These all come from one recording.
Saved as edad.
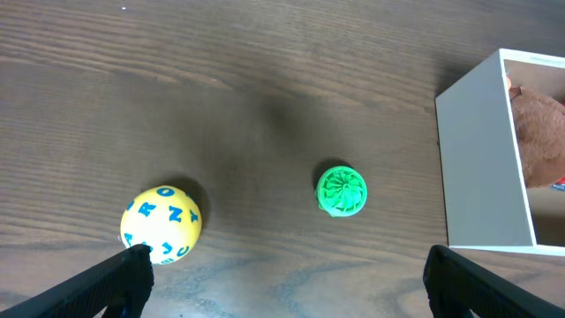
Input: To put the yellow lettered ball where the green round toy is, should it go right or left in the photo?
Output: right
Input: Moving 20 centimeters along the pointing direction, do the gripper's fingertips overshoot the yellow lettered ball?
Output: Yes.
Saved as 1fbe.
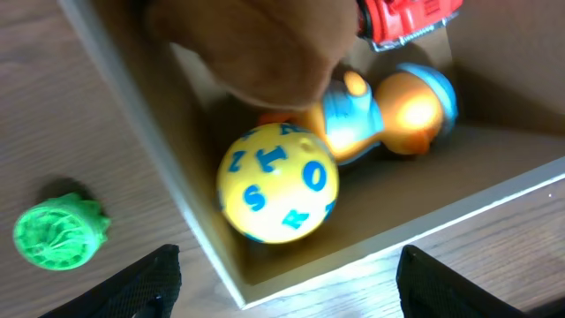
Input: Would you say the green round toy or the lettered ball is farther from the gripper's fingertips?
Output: green round toy
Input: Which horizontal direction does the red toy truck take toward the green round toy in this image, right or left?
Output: left
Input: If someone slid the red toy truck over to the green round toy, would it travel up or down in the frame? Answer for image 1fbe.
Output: down
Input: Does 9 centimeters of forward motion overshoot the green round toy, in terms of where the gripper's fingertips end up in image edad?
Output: No.
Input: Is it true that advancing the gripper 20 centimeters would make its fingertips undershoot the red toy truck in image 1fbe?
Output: No.
